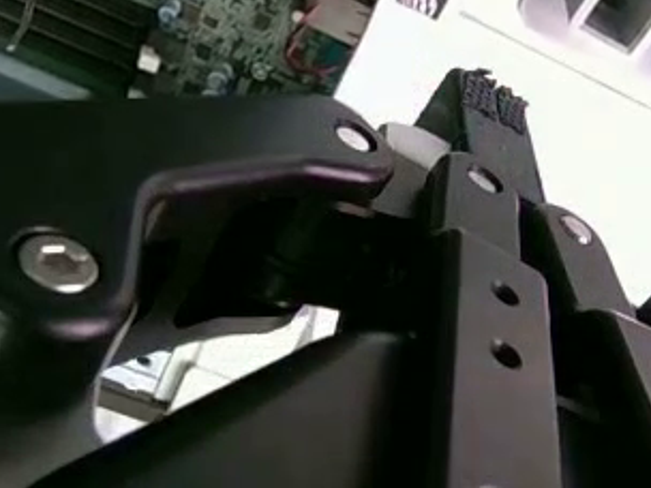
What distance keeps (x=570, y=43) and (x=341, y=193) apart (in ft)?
0.889

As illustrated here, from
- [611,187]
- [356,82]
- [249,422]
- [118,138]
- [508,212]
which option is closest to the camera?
[249,422]

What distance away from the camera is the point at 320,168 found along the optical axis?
0.111 m

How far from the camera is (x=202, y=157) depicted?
10.0 cm

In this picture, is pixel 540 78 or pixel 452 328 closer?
pixel 452 328

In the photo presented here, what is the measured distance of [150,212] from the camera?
0.092m

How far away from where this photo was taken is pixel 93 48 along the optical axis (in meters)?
0.364

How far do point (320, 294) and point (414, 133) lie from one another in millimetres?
43

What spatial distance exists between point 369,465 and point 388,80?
129mm

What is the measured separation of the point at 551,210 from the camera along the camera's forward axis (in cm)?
13.5

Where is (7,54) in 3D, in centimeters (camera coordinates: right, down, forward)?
(-13.3, -8.0, 37.5)

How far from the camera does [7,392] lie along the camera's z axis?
7.6 cm

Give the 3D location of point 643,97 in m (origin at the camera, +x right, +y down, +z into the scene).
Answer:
(0.140, -0.065, 0.365)

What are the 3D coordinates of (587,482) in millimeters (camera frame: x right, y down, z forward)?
(29, 26, 90)

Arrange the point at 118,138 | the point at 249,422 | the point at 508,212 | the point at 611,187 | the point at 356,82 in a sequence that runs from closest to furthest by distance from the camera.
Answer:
the point at 249,422
the point at 118,138
the point at 508,212
the point at 356,82
the point at 611,187

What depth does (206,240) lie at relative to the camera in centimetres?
10.5

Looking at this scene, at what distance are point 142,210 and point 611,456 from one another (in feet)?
0.193

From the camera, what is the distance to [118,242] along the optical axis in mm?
83

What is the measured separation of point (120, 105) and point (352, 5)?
222mm

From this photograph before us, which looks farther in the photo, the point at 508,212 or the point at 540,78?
the point at 540,78

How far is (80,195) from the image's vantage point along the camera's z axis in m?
0.086

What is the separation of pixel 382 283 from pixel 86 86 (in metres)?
0.288

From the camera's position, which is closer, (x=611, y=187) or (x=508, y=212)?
(x=508, y=212)
